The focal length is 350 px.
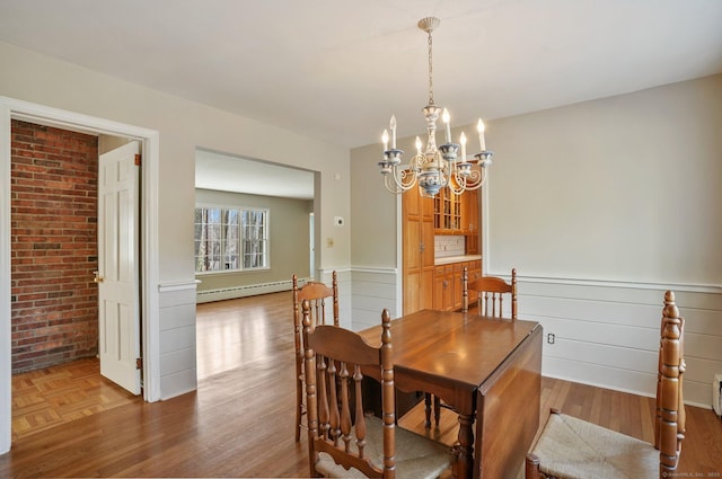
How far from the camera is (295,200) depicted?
9.17m

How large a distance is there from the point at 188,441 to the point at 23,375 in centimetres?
232

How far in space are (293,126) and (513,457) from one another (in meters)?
3.32

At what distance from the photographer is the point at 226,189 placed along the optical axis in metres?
7.53

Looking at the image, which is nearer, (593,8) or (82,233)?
(593,8)

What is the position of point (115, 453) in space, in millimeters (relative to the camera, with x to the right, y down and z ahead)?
(-1463, 1278, 2113)

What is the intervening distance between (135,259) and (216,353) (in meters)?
1.63

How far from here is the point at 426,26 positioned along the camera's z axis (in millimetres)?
1935

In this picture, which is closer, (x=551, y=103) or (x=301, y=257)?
(x=551, y=103)

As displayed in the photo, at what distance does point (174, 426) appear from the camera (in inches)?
95.0

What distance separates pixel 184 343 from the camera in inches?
117

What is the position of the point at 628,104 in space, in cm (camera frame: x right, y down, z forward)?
(219, -111, 290)

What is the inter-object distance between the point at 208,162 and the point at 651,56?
4.88 meters

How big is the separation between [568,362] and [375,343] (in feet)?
7.45

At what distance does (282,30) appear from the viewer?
2012mm

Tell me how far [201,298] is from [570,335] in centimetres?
636

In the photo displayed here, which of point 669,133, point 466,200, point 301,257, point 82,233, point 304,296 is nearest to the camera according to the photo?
point 304,296

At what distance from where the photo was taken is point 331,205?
172 inches

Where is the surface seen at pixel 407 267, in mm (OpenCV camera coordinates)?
(566, 341, 4281)

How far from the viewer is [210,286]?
7.25m

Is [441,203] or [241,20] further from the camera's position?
[441,203]

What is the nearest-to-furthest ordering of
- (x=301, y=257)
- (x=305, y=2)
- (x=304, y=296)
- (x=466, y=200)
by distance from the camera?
(x=305, y=2) < (x=304, y=296) < (x=466, y=200) < (x=301, y=257)

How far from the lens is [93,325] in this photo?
3797mm
